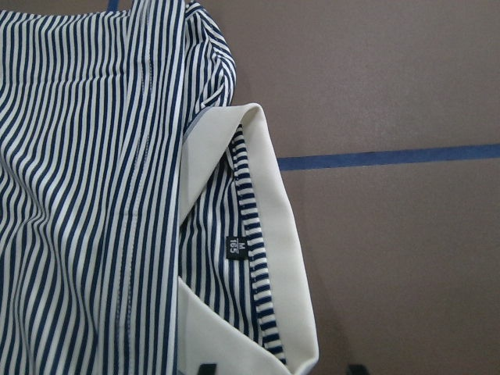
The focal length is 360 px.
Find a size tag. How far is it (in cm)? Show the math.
Position in the image: (237, 251)
Opposite edges: (236, 237), (236, 259)
Apparent size = 259 - 237 = 22 px
Real size ≈ 1.4 cm
Distance = focal length · real size / apparent size = 360 · 1.4 / 22 = 22.9 cm
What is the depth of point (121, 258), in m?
0.218
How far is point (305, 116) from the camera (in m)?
0.262
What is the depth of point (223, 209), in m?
0.233
